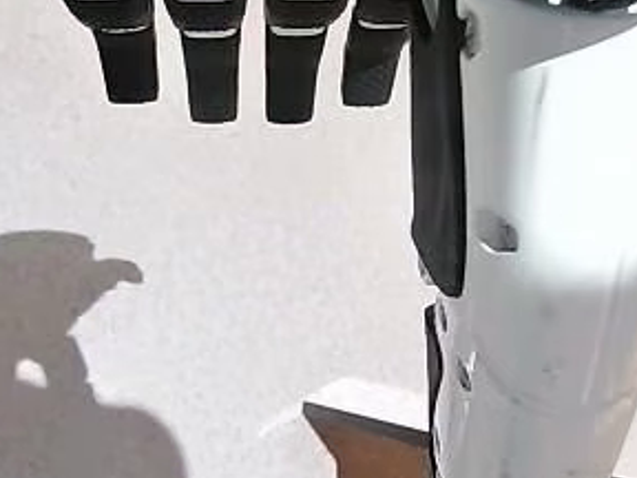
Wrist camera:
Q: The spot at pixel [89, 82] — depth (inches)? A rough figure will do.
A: 23
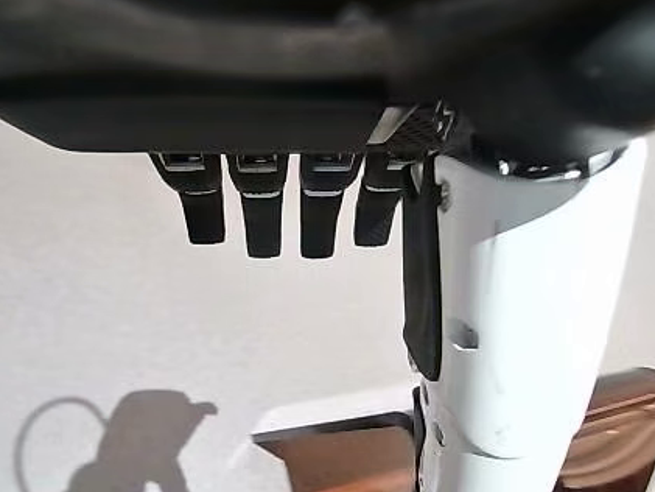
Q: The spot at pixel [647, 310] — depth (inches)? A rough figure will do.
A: 42
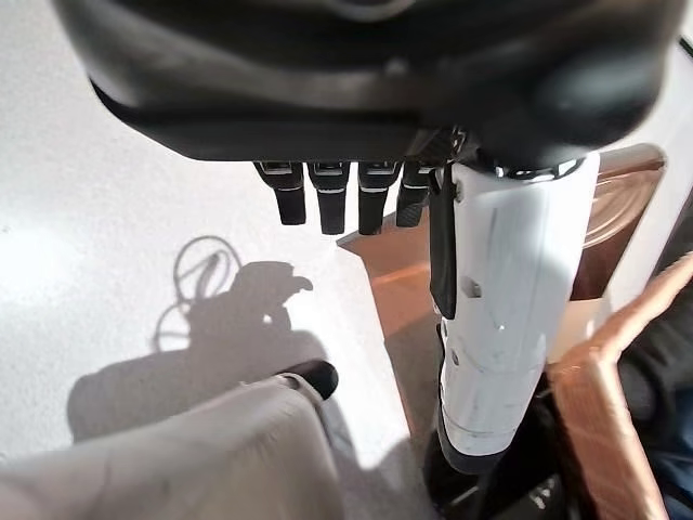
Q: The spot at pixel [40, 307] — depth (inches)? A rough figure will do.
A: 18
